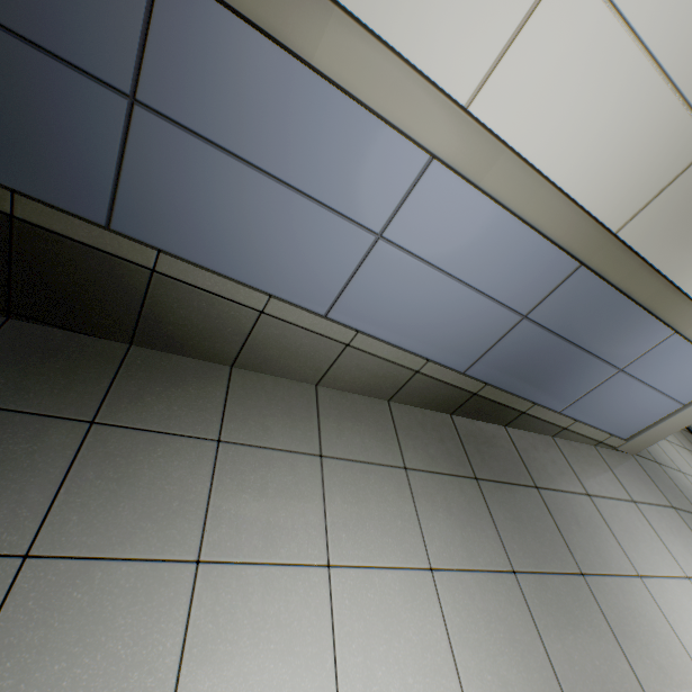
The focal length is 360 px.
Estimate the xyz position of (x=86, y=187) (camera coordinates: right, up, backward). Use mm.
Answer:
(-971, 592, -1338)

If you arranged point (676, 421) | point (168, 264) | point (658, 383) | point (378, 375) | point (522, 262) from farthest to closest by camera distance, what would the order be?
point (676, 421) → point (658, 383) → point (378, 375) → point (522, 262) → point (168, 264)

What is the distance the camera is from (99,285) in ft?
5.19

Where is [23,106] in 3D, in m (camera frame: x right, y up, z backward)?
(-1.05, 0.78, -1.16)

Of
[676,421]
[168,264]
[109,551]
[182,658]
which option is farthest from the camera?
[676,421]

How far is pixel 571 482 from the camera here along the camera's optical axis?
2.55 m

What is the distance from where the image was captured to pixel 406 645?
4.47 ft

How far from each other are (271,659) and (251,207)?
1613 millimetres

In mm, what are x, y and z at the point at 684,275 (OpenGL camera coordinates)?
(1817, 381, -1950)

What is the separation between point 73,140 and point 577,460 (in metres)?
3.52

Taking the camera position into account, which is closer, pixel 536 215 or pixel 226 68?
pixel 226 68

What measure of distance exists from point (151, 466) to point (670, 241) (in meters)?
2.61

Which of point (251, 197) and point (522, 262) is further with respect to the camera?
point (522, 262)

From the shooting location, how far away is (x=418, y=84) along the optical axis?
120 cm

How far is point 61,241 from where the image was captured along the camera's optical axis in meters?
1.44

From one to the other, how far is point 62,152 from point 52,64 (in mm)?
258

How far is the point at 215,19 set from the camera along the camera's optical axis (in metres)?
1.08

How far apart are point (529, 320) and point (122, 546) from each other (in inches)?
84.3

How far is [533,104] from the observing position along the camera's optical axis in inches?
52.3

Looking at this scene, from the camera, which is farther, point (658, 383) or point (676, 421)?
point (676, 421)

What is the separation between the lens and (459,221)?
160 centimetres

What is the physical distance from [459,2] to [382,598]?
2.11 meters

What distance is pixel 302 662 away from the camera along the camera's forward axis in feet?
3.91
